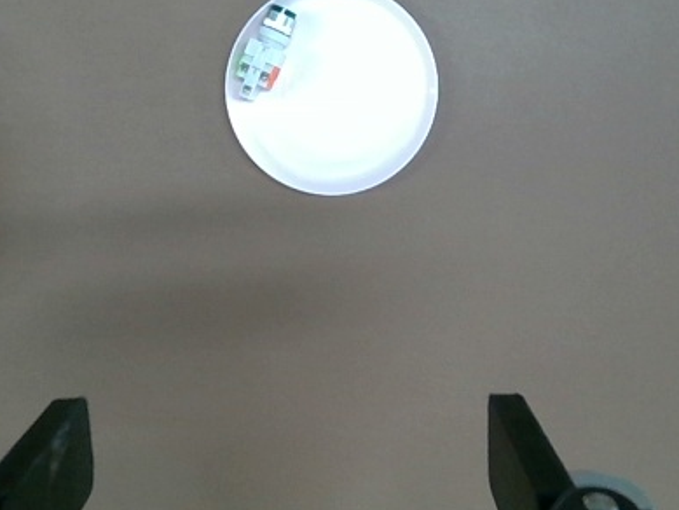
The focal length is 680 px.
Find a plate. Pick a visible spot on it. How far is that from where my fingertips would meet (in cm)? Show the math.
Where the fingertips would meet: at (289, 409), depth ≈ 16.4 cm
Plate: at (342, 117), depth ≈ 59.9 cm
Forward = object depth − fingertip depth = 59.9 − 16.4 = 43.5 cm
Right of the fingertips ≈ 1.9 cm
Down from the fingertips ≈ -10.0 cm
Straight-line distance = √(forward² + right² + down²) = √(43.5² + 1.9² + (-10.0)²) = 44.7 cm
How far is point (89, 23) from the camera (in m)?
0.602
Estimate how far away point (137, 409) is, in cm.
63.3
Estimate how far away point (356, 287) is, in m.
0.616
